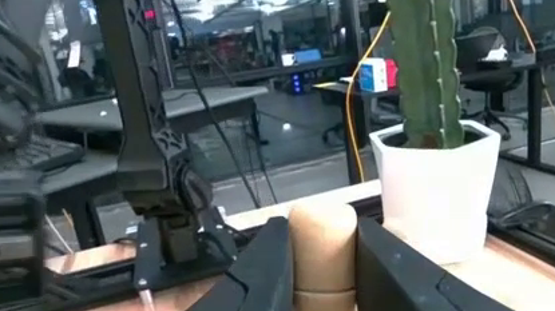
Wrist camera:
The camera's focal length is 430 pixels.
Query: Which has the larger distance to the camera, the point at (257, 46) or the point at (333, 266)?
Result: point at (257, 46)
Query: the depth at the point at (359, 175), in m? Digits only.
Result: 2.61
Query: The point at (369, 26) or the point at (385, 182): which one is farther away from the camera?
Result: point at (369, 26)
